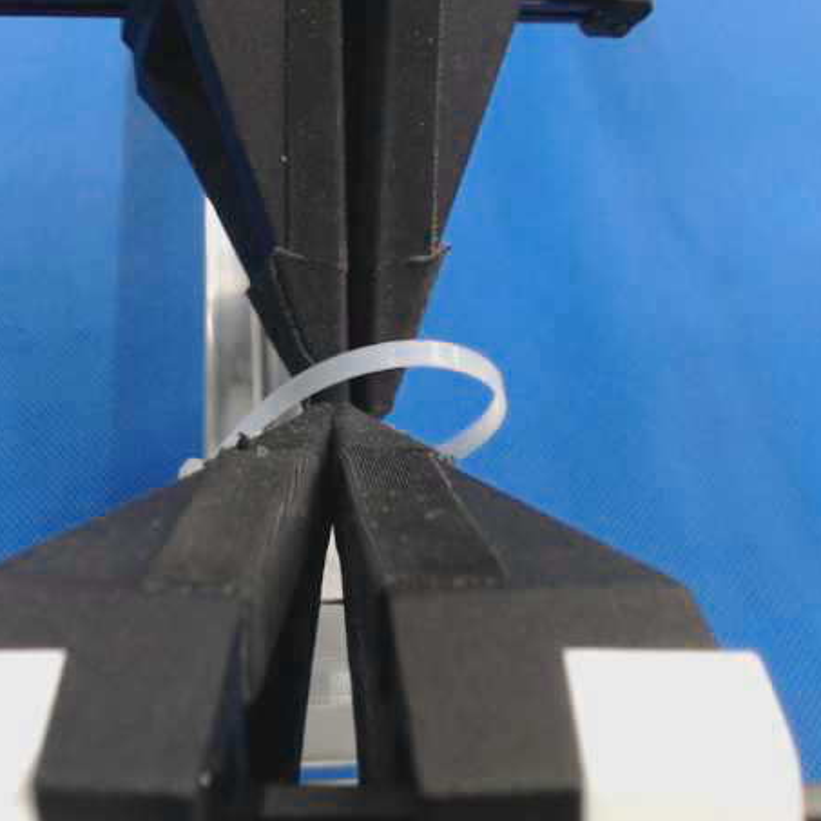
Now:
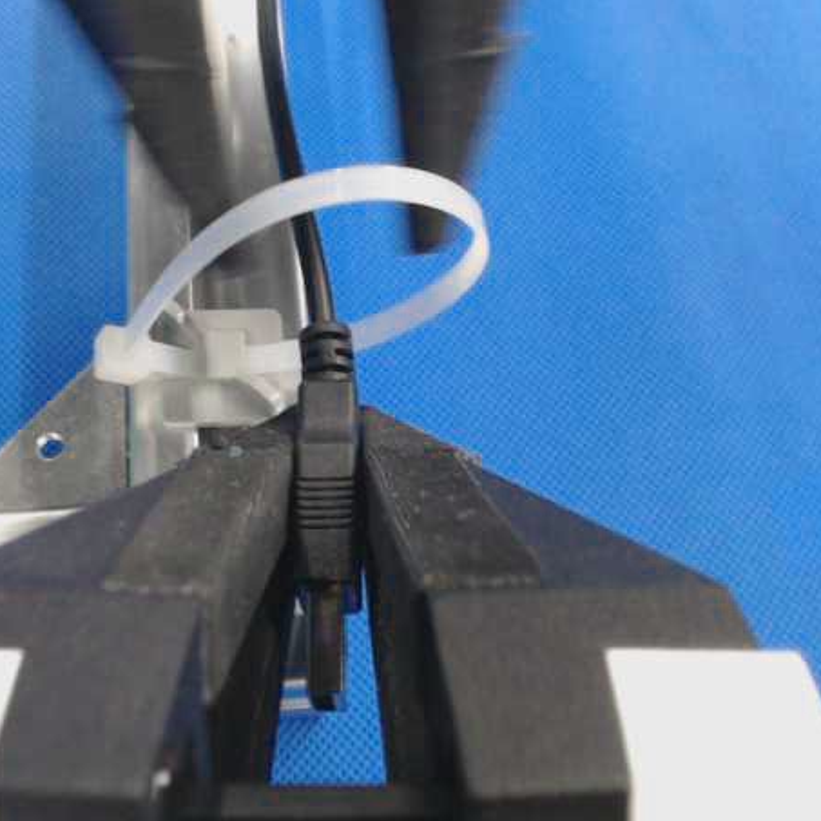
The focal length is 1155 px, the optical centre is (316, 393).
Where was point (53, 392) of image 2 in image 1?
hidden
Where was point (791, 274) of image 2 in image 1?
[756, 437]
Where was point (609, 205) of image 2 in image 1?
[601, 374]
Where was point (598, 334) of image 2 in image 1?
[592, 482]
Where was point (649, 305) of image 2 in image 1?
[635, 459]
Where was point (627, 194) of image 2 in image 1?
[617, 365]
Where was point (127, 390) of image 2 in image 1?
hidden
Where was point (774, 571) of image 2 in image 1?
hidden
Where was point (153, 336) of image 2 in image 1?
hidden
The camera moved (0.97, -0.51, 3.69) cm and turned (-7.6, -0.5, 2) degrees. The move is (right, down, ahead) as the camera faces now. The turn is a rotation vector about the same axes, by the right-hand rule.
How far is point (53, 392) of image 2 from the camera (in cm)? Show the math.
Same point in image 1: hidden, so can't triangulate
Depth by eye ~ 20.3 cm
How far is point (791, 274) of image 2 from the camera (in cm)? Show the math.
Same point in image 1: (756, 437)
Lens distortion: small
Corrected for the turn = (756, 437) rotated by (7.6, 0.5, -2) degrees = (768, 268)
Disparity in x = 768 - 791 = -23 px
Pixels from centre = 768 - 316 = 452 px
Depth = (focal length * move right - pixels from centre * move ahead) / disparity = (1155 * 0.97 - 452 * 3.69) / (-23) = (1120.35 - 1667.88) / (-23) = -547.53 / (-23) = 23.8 cm
